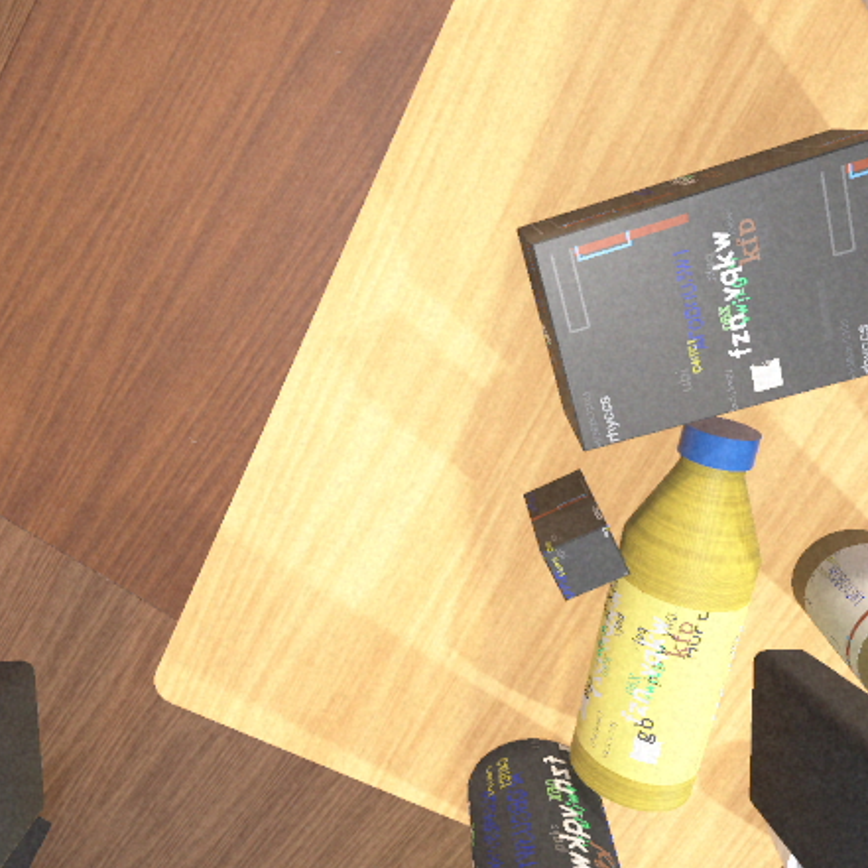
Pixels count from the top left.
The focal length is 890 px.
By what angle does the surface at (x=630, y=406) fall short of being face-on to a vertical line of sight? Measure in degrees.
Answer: 0
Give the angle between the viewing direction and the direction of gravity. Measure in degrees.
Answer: 19
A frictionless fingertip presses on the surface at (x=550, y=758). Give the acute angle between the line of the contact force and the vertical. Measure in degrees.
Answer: 90
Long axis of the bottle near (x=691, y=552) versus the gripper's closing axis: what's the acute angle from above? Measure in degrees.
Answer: 81
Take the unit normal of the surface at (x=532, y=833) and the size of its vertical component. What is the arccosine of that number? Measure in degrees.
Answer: 90
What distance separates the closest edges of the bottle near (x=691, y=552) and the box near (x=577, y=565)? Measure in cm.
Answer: 0.4
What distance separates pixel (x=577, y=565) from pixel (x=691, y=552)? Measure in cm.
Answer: 4.7
